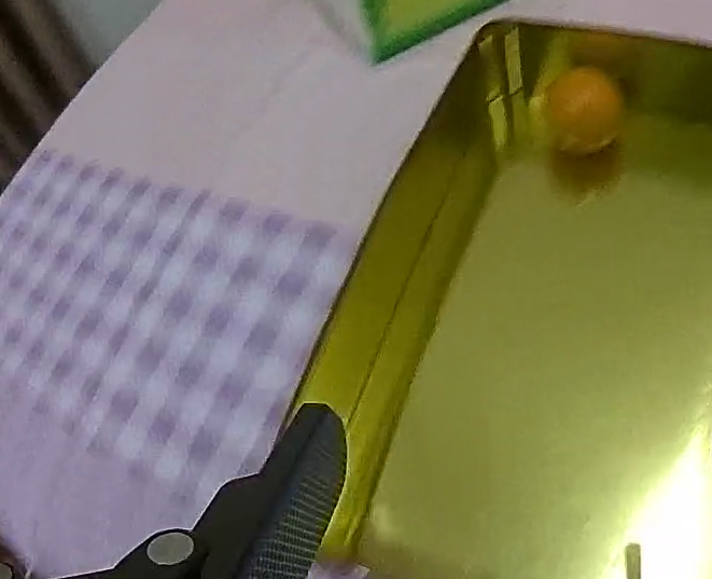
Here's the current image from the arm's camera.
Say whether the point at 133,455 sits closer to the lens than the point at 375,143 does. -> yes
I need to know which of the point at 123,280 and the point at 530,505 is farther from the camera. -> Of the point at 123,280 and the point at 530,505, the one farther from the camera is the point at 123,280.
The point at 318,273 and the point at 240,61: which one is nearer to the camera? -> Between the point at 318,273 and the point at 240,61, the one closer to the camera is the point at 318,273.
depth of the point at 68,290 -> The depth at the point at 68,290 is 13.2 in.
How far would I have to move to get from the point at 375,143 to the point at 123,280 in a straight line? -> The point at 375,143 and the point at 123,280 are 5.7 in apart.
